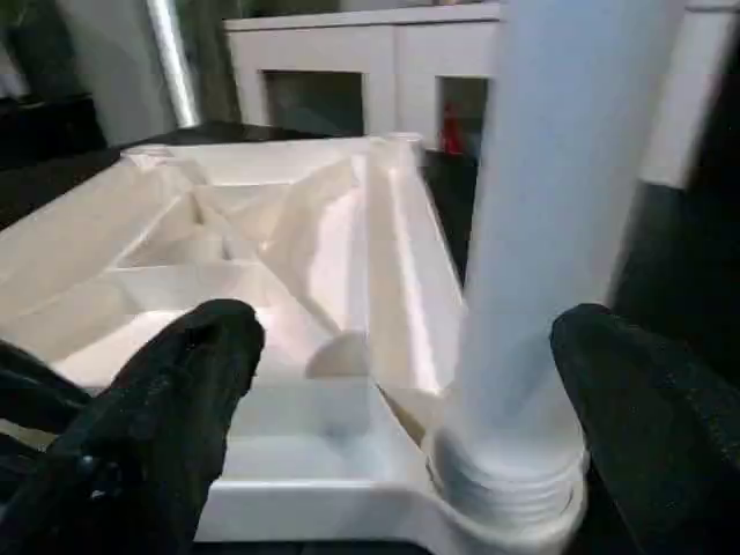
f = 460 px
Q1. What's the spatial distance between the point at <670, 110> and the point at <338, 227>, in centimeters? Round it.
A1. 40 centimeters.

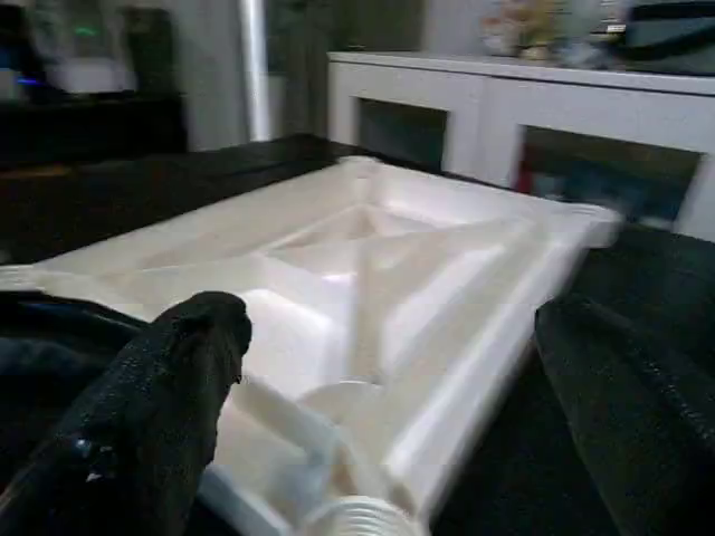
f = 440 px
Q2. What's the spatial distance between the point at <562, 314> and the point at <155, 463>, in centimeters? Round it.
A2. 8 centimeters.

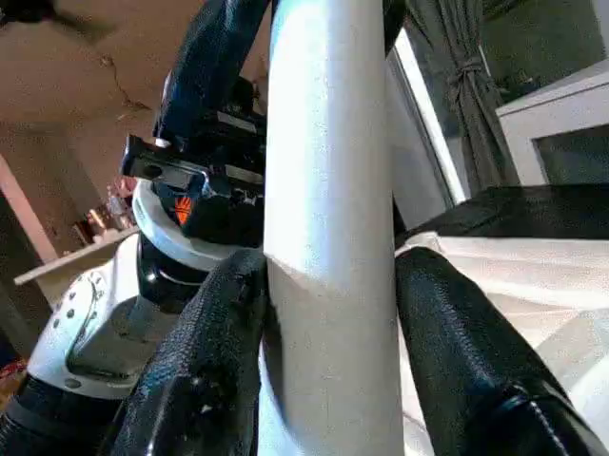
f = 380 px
Q3. What's the spatial distance between the point at <311, 330> and the leg @ <328, 190>, in centimeters? Round it.
A3. 4 centimeters.

